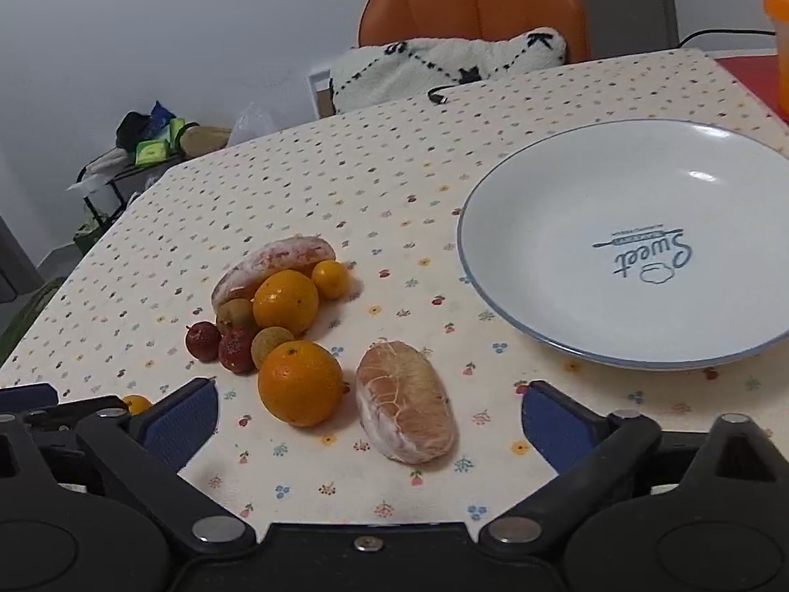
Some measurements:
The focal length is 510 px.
<question>For a 0.08 m opening, is the tiny round orange fruit near x=299, y=382 narrow enough? Format: JSON</question>
<answer>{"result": true}</answer>
<question>Compute the norm of the vector from the white plate near x=637, y=245 to the tiny round orange fruit near x=299, y=382. I need it in meters. Round it. Format: JSON</question>
<answer>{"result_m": 0.20}</answer>
